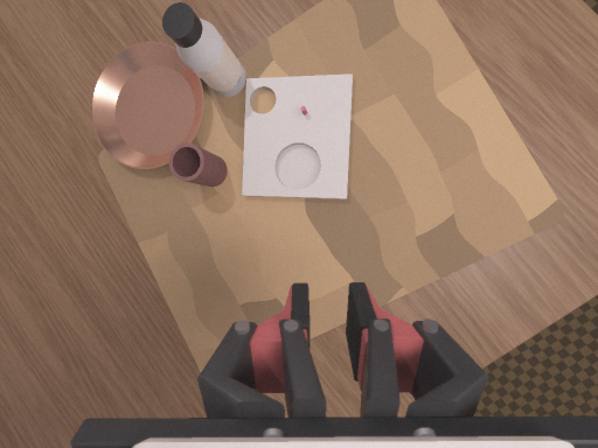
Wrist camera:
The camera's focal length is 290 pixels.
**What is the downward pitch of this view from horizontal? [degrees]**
80°

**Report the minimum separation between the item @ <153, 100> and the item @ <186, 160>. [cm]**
1.4 centimeters

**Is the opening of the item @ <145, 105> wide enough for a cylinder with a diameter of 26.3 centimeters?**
no

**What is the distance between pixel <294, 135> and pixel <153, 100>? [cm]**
18.9 centimeters

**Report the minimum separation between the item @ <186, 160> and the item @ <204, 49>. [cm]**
7.0 centimeters

